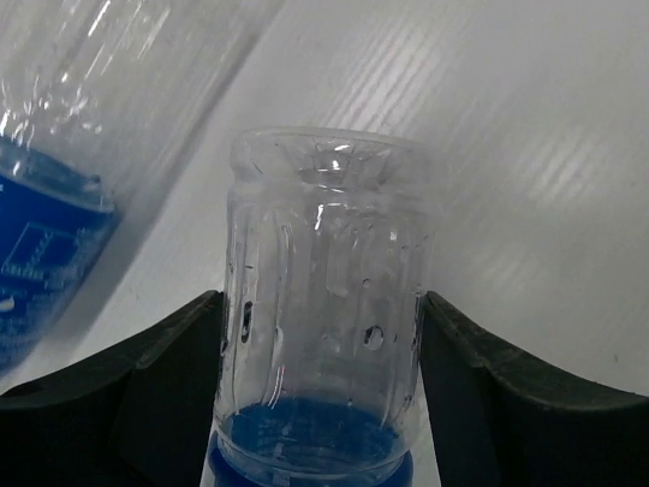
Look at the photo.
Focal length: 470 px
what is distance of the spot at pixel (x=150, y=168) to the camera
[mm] 180 mm.
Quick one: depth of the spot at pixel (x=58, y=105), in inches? 7 in.
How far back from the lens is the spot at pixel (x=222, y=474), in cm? 12 cm.
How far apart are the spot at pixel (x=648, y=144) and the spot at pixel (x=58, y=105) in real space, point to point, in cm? 23 cm.
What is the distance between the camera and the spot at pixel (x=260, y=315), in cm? 15 cm.
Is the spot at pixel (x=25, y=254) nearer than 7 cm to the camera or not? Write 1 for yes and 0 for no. 0
